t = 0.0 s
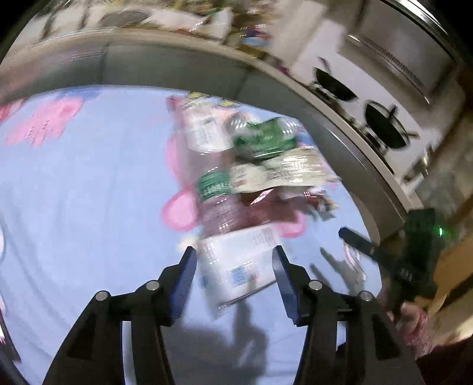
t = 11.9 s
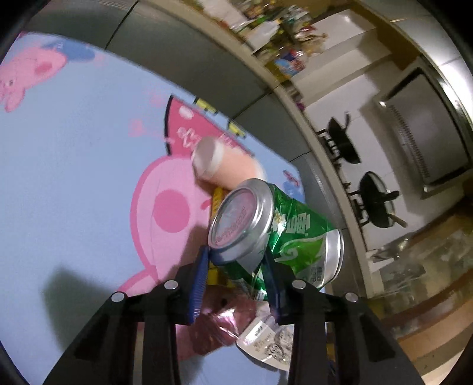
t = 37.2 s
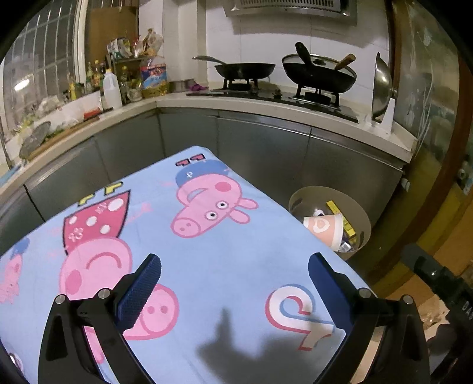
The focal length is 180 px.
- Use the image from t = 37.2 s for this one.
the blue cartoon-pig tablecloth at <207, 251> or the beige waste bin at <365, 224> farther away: The beige waste bin
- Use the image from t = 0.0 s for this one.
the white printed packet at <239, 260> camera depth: 0.155 metres
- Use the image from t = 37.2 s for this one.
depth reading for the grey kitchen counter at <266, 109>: 0.556 metres
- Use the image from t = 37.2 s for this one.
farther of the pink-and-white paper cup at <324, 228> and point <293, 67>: Point <293, 67>
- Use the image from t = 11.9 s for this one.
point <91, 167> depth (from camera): 0.123 metres
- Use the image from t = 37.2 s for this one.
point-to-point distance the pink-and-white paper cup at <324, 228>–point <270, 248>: 0.126 metres
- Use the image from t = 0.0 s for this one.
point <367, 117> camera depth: 0.658 metres
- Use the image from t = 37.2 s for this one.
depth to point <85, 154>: 0.555 metres
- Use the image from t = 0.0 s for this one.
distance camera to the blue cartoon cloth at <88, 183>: 0.153 metres
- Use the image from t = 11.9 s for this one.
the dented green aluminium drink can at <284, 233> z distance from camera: 0.131 metres
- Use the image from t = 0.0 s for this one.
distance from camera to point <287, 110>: 0.787 metres
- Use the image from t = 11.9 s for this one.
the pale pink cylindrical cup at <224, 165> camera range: 0.212 metres
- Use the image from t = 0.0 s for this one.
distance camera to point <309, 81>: 1.063 metres
